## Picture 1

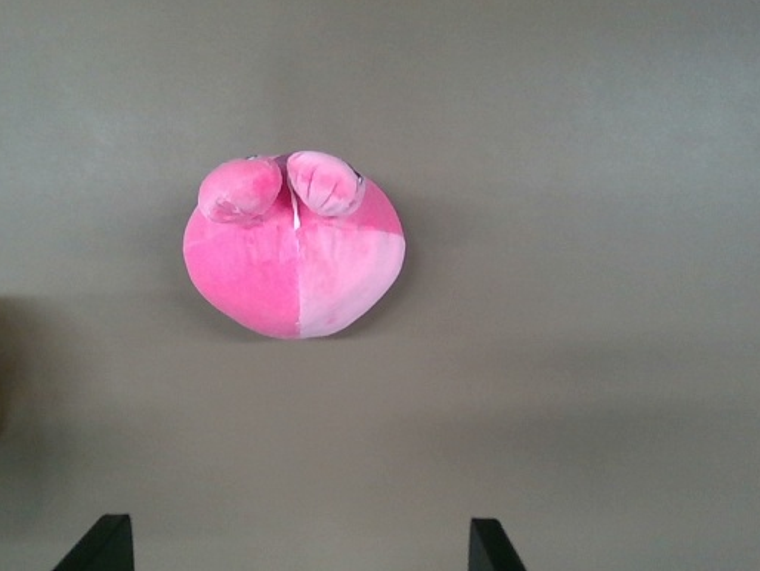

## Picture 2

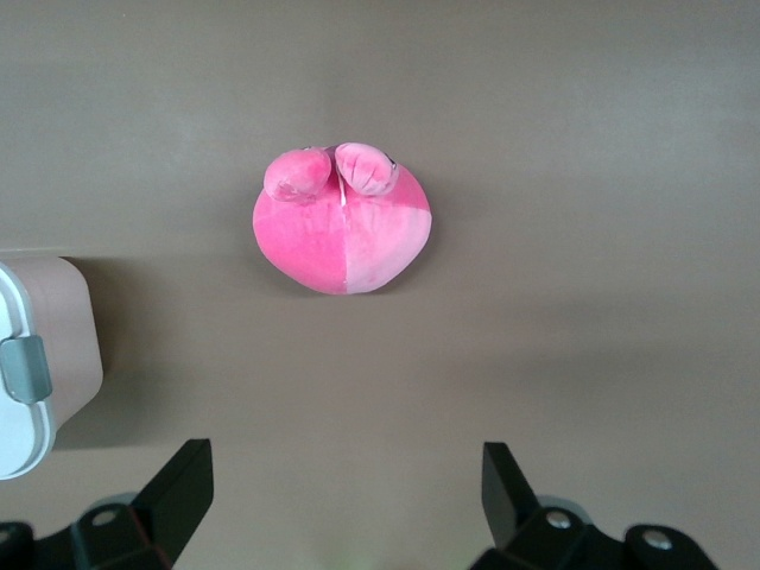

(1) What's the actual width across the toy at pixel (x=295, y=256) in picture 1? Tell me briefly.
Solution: Probably around 18.5 cm.
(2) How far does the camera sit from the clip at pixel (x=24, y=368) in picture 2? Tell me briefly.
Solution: Approximately 42.8 cm.
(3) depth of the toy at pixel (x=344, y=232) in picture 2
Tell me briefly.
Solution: Roughly 42.0 cm.
